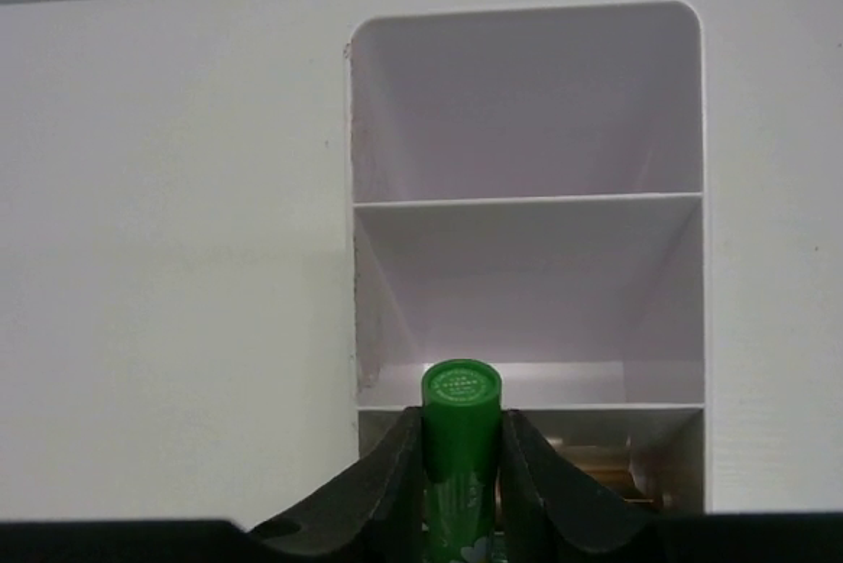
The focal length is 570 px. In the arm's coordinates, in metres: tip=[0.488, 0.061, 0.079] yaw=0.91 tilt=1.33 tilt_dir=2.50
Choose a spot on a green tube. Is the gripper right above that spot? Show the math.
Green tube: at (461, 449)
Going straight down, the gripper lands at: (462, 425)
Offset right in the picture ≈ 0.001 m
Offset up in the picture ≈ -0.012 m
Picture right, in the arm's axes = (cos(yaw), sin(yaw)) = (cos(0.91), sin(0.91)) = (0.614, 0.790)
Picture up, in the arm's axes = (-sin(yaw), cos(yaw)) = (-0.790, 0.614)
Move = offset right × picture right + offset up × picture up = 0.001 × (0.614, 0.790) + (-0.012) × (-0.790, 0.614) = (0.010, -0.007) m
New position = tip + move = (0.488, 0.061) + (0.010, -0.007) = (0.498, 0.054) m
Length of the move = √(0.010² + (-0.007)²) = 0.012 m
Lined up (within 0.02 m)? 0.012 < 0.02, so yes
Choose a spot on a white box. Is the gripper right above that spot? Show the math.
White box: at (528, 203)
Going straight down, the gripper lands at: (462, 425)
Offset right in the picture ≈ 0.020 m
Offset up in the picture ≈ 0.052 m
Picture right, in the arm's axes = (cos(yaw), sin(yaw)) = (cos(0.91), sin(0.91)) = (0.614, 0.790)
Picture up, in the arm's axes = (-sin(yaw), cos(yaw)) = (-0.790, 0.614)
Move = offset right × picture right + offset up × picture up = 0.020 × (0.614, 0.790) + 0.052 × (-0.790, 0.614) = (-0.029, 0.048) m
New position = tip + move = (0.488, 0.061) + (-0.029, 0.048) = (0.459, 0.109) m
Length of the move = √((-0.029)² + 0.048²) = 0.056 m
Lined up (within 0.02 m)? 0.056 ≥ 0.02, so no
